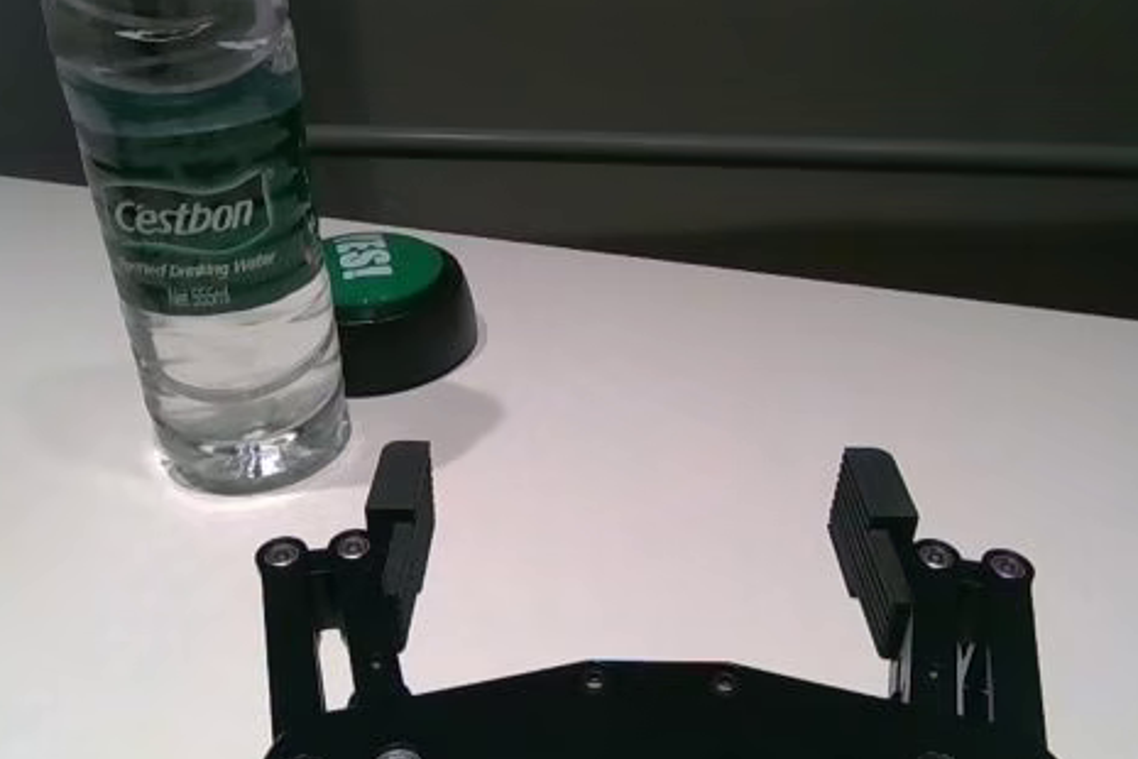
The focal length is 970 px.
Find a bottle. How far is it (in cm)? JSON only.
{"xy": [165, 6], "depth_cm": 23.2}
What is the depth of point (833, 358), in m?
0.39
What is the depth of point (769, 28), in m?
0.84
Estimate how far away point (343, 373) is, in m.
0.36
